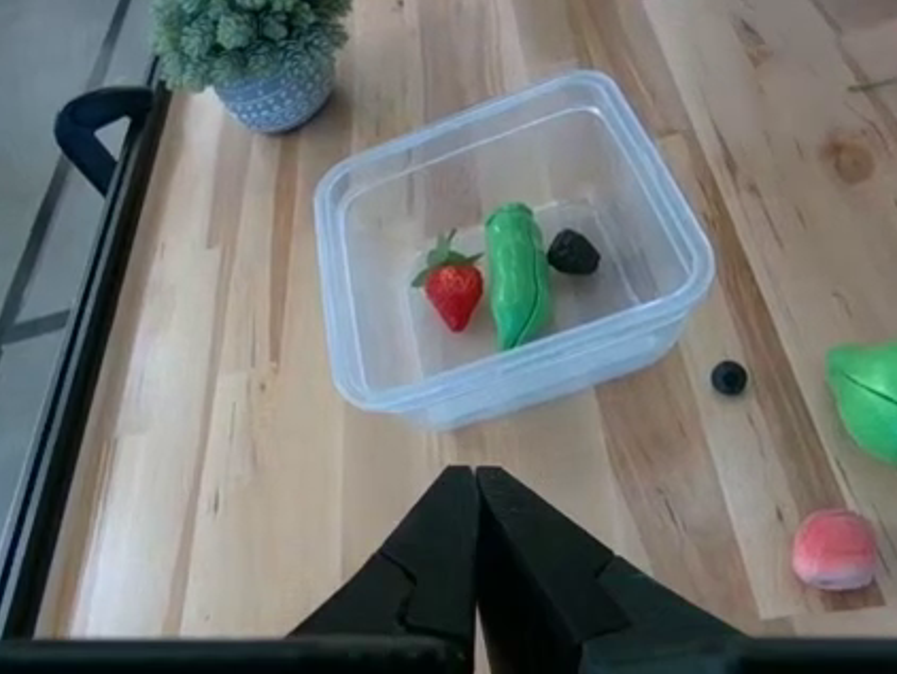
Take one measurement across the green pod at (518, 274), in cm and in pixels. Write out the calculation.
Real span ≈ 2.9 cm
Opposite edges: (490, 278), (547, 271)
Apparent span = √((547 − 490)² + (278 − 271)²) = 57 px
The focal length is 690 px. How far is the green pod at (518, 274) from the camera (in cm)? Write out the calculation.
Depth = focal length × real span ÷ apparent span = 690 × 2.9 ÷ 57 = 35.1 cm
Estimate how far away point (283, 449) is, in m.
0.374
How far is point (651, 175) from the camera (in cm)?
30.2
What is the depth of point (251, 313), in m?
0.439
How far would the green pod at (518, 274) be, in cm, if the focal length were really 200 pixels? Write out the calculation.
Depth = focal length × real span ÷ apparent span = 200 × 2.9 ÷ 57 = 10.2 cm
